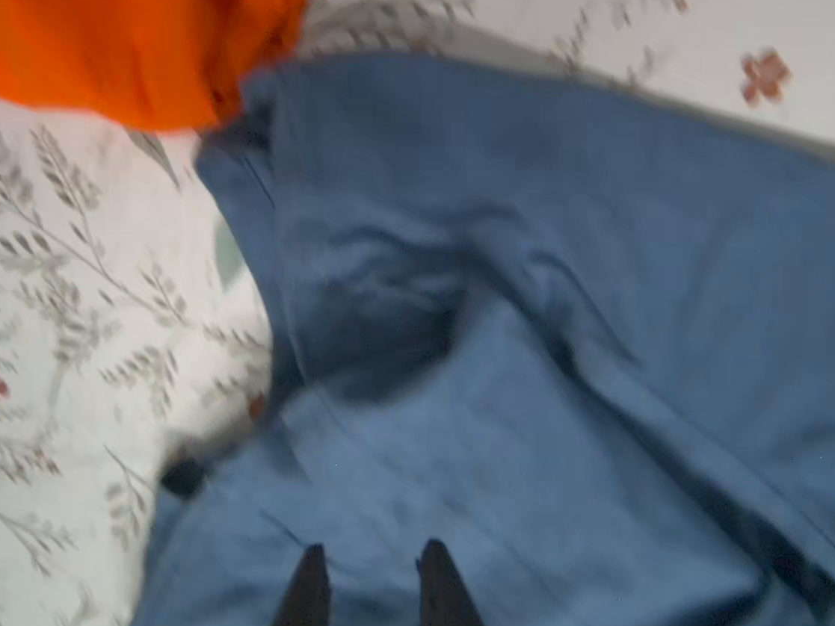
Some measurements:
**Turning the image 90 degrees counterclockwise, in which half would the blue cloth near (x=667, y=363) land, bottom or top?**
top

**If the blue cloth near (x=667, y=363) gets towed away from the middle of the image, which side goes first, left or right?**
right

